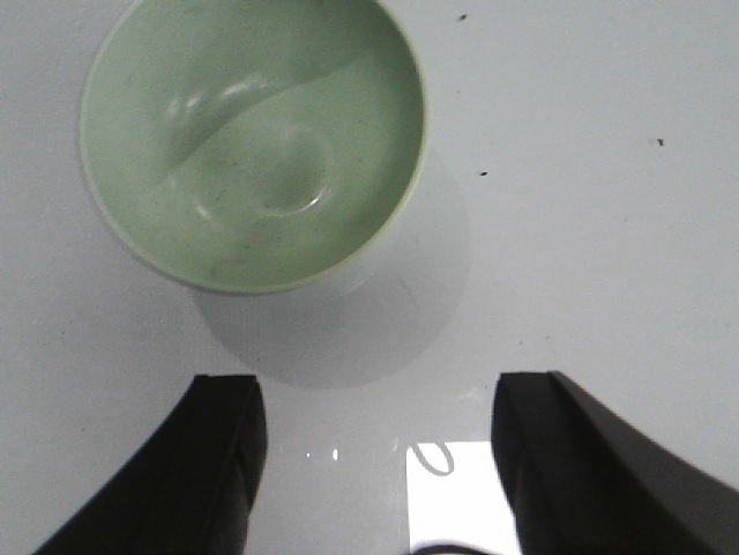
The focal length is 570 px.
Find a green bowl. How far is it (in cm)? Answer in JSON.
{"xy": [252, 133], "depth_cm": 27.8}
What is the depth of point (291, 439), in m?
0.264
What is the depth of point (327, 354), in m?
0.271
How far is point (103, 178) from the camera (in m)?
0.223
